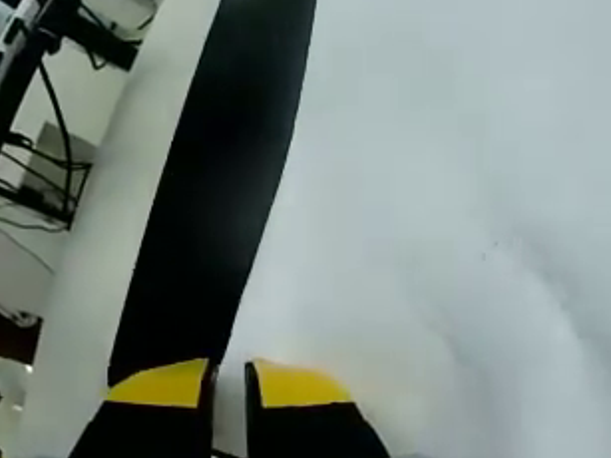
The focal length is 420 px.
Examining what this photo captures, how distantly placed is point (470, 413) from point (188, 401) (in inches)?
2.57

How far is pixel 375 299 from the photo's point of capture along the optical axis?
0.396 feet

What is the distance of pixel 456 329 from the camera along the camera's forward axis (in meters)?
0.100

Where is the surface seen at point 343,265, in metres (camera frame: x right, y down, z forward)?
(0.012, 0.012, 0.133)

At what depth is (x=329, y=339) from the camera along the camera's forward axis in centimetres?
12.6

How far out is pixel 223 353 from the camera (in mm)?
156

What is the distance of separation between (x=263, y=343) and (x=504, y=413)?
0.086 m

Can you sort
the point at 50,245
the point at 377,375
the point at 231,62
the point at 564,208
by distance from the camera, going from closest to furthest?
1. the point at 564,208
2. the point at 377,375
3. the point at 231,62
4. the point at 50,245

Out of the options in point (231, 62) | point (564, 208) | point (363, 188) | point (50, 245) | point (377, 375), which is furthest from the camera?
point (50, 245)

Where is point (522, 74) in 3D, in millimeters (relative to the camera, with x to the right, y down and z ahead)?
(66, -42, 107)

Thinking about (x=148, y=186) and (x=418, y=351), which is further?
(x=148, y=186)

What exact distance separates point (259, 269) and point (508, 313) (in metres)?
0.094

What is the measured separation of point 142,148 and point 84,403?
186 mm

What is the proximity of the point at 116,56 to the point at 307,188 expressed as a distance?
43.7 cm

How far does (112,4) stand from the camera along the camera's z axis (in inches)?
104.06

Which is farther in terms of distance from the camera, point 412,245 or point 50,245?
point 50,245

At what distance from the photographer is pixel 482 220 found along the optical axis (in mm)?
105

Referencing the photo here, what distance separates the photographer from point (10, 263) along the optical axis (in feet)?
4.596

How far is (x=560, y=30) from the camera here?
99 millimetres

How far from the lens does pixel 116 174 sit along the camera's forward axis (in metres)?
0.308

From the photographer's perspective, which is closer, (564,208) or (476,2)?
(564,208)

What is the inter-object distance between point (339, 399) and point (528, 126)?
8.6 centimetres

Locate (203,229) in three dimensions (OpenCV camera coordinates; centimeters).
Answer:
(-4.8, 0.1, 19.6)
